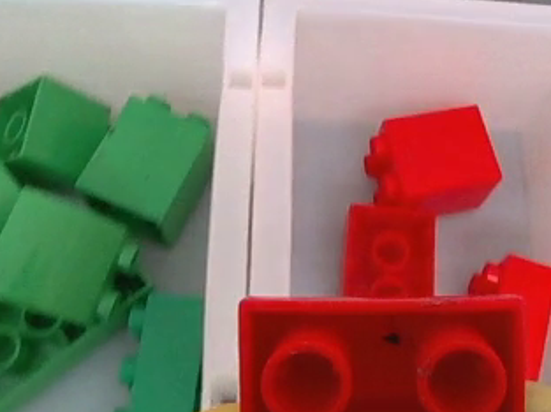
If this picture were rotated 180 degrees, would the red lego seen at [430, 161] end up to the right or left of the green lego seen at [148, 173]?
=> Left.
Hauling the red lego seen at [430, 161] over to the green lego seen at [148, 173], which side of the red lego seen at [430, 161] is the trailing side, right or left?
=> Right.
